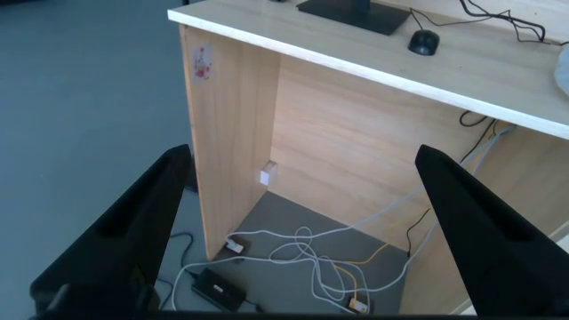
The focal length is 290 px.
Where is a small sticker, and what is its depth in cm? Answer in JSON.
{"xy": [202, 52], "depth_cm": 63.5}
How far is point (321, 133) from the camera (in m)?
1.12
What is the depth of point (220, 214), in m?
1.09
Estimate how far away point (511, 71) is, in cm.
51.2
